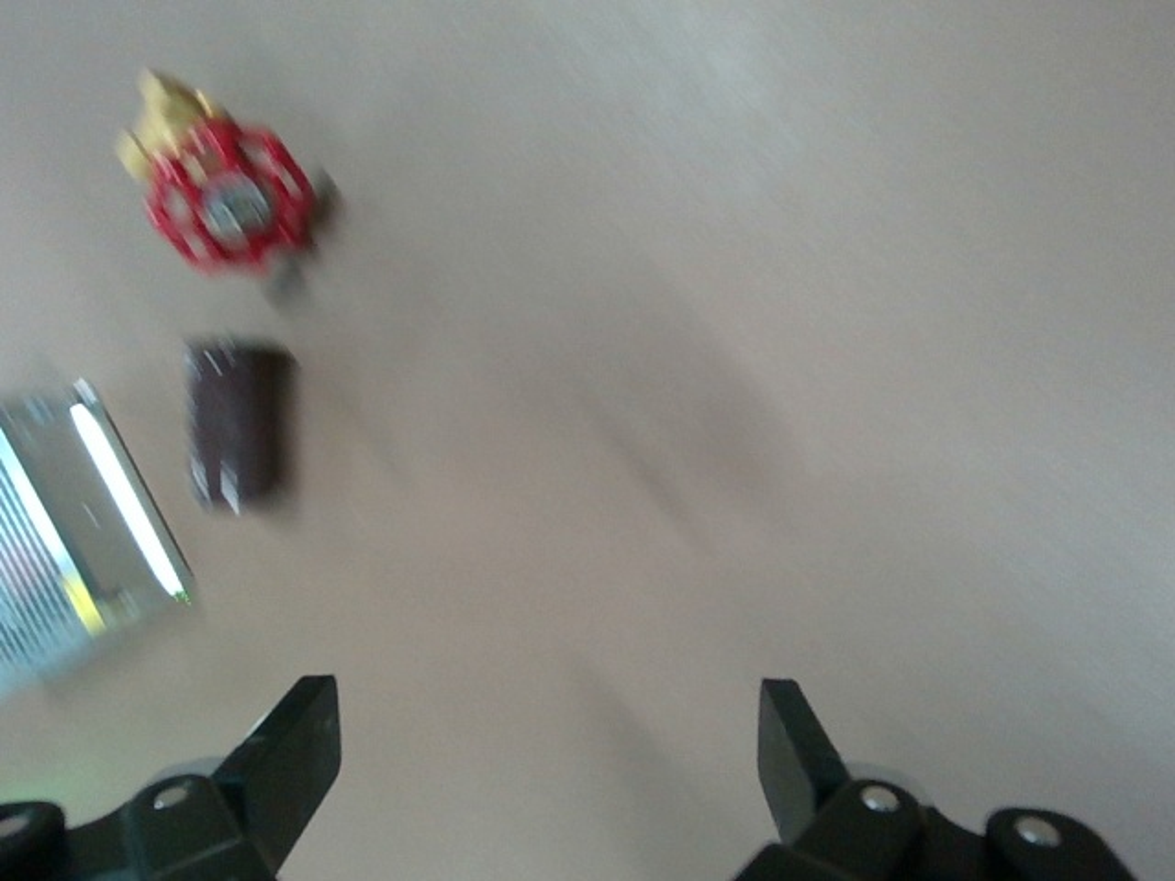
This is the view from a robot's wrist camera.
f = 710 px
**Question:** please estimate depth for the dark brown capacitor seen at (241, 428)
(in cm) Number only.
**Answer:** 26.3

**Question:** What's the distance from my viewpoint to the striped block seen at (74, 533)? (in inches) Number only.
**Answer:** 11.0

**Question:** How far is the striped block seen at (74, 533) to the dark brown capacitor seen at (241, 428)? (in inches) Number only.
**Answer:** 3.5

